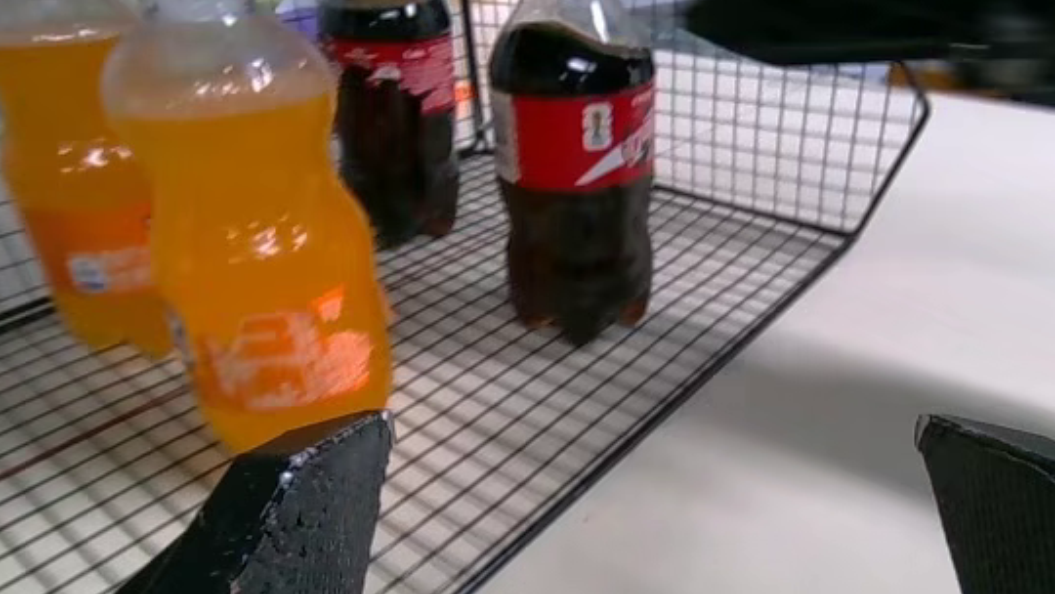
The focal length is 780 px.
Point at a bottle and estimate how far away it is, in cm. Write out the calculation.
Pixel: (217, 92)
Endpoints: (153, 186), (330, 136)
Apparent size = √((330 − 153)² + (186 − 136)²) = 184 px
Real size ≈ 4.7 cm
Depth = focal length × real size / apparent size = 780 × 4.7 / 184 = 19.9 cm
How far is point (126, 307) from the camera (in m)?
0.290
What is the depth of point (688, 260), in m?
0.378
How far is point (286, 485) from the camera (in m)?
0.072
